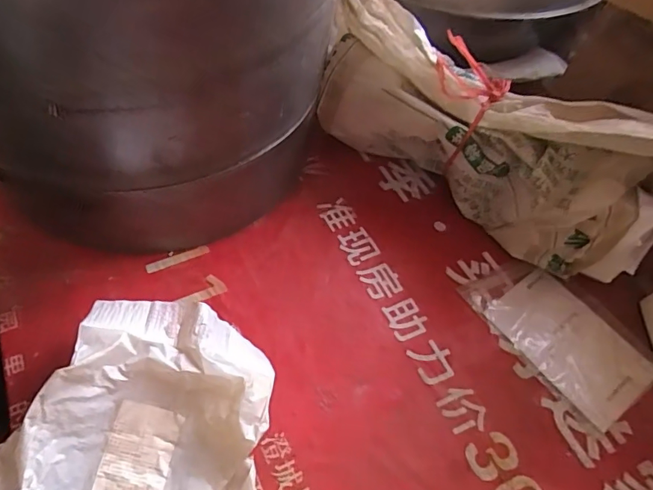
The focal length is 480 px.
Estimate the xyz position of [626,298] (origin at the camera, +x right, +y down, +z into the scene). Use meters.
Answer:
(0.403, 0.071, 0.728)

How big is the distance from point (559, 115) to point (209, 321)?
1.621 ft

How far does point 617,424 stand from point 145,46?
686 mm

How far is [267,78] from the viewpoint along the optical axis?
0.516 m

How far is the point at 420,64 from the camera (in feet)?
2.123

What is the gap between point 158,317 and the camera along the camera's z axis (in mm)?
563

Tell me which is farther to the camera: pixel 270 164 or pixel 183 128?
pixel 270 164

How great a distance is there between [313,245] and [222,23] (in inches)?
15.07

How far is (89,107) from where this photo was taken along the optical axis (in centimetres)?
44.0

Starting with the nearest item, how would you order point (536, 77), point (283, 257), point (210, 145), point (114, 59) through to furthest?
point (114, 59) < point (210, 145) < point (283, 257) < point (536, 77)

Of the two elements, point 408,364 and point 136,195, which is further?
point 408,364

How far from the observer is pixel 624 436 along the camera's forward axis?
64.2 cm

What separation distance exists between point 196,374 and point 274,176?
0.299 m

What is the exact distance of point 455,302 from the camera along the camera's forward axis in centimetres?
70.5

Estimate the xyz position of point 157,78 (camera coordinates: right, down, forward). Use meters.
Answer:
(-0.162, -0.159, 0.432)

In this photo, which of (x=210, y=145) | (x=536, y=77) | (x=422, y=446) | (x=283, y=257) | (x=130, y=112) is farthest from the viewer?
(x=536, y=77)

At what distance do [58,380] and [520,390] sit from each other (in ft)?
1.805

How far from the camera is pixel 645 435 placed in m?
0.647

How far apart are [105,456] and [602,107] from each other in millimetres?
696

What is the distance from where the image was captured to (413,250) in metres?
0.745

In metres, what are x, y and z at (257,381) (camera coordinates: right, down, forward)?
(-0.082, 0.156, 0.556)

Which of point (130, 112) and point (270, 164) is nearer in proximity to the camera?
point (130, 112)

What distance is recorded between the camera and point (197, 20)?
0.393m
